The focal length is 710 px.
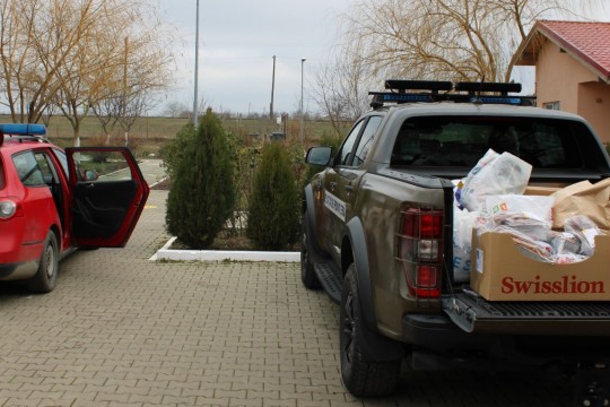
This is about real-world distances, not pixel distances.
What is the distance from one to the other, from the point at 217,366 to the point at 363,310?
5.18 ft

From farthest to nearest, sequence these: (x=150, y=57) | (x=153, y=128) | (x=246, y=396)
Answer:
1. (x=153, y=128)
2. (x=150, y=57)
3. (x=246, y=396)

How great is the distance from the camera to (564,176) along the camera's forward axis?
16.9ft

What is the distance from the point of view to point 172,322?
646 cm

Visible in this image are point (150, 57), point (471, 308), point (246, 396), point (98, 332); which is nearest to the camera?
point (471, 308)

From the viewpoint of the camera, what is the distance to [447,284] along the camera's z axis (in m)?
3.72

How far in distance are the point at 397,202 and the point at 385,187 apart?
0.48 metres

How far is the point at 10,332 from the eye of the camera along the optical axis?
5.94 metres

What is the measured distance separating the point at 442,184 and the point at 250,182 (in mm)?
8184

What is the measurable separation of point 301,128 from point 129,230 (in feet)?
58.6

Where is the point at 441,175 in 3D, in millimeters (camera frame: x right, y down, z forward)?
(958, -199, 5083)

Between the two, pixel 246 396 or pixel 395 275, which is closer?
pixel 395 275

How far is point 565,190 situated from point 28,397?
3535 millimetres

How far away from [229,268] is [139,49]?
1354 cm

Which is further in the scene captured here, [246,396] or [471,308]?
[246,396]

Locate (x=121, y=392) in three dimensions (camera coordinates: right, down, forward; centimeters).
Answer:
(-122, 125, 469)

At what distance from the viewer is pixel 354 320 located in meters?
4.55

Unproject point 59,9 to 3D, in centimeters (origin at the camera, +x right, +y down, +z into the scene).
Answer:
(-624, -492, 1740)

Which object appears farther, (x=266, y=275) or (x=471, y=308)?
(x=266, y=275)

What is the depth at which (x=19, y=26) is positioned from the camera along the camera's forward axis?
1698 cm

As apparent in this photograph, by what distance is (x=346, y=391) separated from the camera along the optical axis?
4.90 metres

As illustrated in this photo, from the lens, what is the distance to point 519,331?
11.1 feet

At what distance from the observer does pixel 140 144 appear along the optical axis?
37.6 meters
